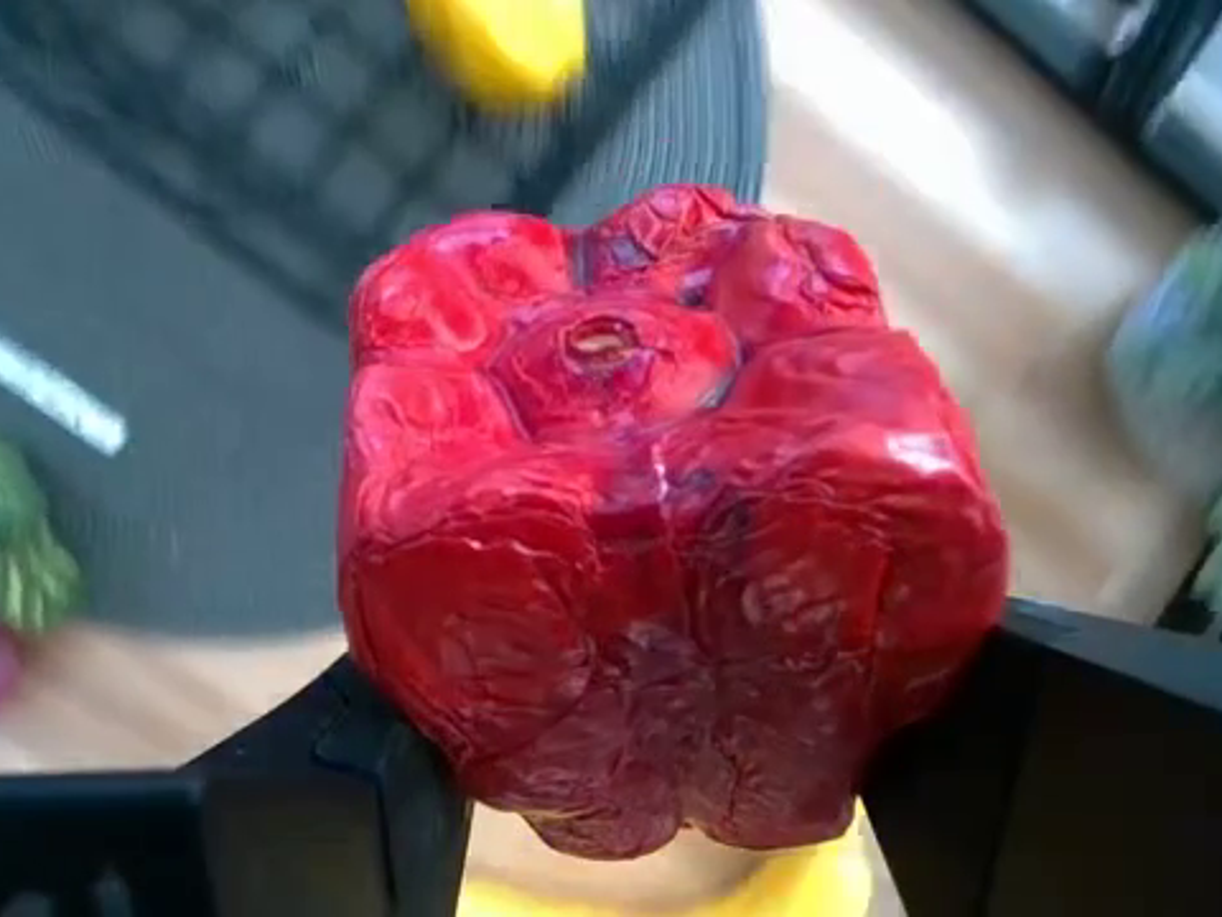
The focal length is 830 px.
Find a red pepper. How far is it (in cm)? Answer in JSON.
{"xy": [668, 513], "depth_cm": 6.5}
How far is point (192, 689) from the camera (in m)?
0.279
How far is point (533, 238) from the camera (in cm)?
8.8
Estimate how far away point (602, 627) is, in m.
0.069
